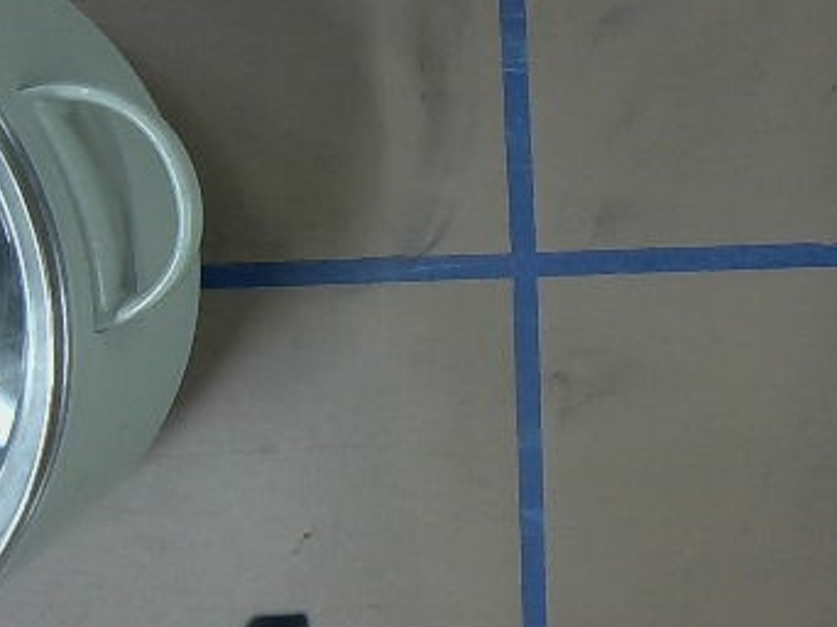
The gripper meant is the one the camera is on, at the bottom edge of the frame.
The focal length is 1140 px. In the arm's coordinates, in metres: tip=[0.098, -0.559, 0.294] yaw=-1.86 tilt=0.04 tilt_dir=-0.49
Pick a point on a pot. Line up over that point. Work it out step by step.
Pot: pixel (23, 407)
Going straight down, the gripper lands at: (589, 306)
Error right in the picture: about -0.166 m
Error up in the picture: about -0.006 m
Picture right, in the arm's axes = (cos(yaw), sin(yaw)) = (cos(-1.86), sin(-1.86)) = (-0.285, -0.958)
Picture up, in the arm's axes = (-sin(yaw), cos(yaw)) = (0.958, -0.285)
Move = error right * picture right + error up * picture up = -0.166 * (-0.285, -0.958) + (-0.006) * (0.958, -0.285) = (0.042, 0.161) m
Target = tip + move = (0.098, -0.559) + (0.042, 0.161) = (0.140, -0.398) m
Length of the move = sqrt(0.042^2 + 0.161^2) = 0.166 m
Lined up before moving (within 0.02 m)? 0.166 >= 0.02, so no
